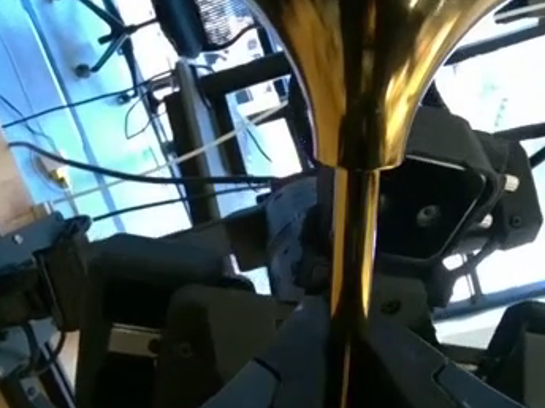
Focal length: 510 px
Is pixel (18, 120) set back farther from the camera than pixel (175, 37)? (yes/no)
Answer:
no
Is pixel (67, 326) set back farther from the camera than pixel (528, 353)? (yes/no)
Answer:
yes
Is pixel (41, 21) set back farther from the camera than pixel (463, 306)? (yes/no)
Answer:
no
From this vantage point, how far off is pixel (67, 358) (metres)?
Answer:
0.61
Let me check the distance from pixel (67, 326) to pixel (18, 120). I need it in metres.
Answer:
1.77
